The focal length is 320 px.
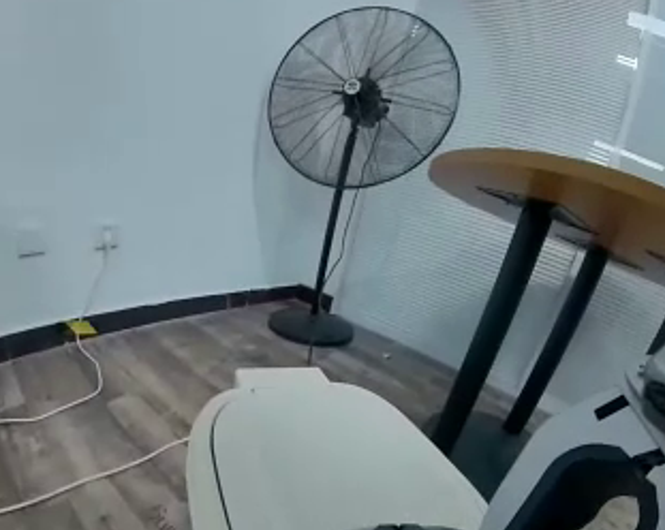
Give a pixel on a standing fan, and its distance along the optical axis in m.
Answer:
(362,97), 1.366 m

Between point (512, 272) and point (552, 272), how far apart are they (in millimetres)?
759

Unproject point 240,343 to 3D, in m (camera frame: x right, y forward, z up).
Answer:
(-0.393, 1.346, -0.311)

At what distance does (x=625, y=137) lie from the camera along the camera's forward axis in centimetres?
109.0

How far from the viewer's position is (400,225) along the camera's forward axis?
5.605 ft

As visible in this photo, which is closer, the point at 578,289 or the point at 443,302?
the point at 578,289

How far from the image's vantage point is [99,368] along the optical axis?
3.183ft

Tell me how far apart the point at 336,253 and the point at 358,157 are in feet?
2.08

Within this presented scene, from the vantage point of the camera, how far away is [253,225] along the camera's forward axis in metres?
1.69

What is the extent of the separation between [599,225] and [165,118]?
4.613ft

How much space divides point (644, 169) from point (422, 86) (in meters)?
0.99

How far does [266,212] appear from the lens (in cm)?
173.2

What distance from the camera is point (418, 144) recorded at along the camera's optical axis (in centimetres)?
132.2

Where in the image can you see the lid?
[304,471]

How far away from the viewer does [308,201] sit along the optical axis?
1950 millimetres

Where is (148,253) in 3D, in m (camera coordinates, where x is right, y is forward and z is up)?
(-0.736, 1.302, 0.078)

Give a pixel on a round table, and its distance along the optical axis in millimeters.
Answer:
(591, 216), 515 millimeters

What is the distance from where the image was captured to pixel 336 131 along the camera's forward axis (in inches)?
56.43

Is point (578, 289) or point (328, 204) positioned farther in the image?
point (328, 204)

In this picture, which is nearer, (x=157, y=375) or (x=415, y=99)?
(x=157, y=375)
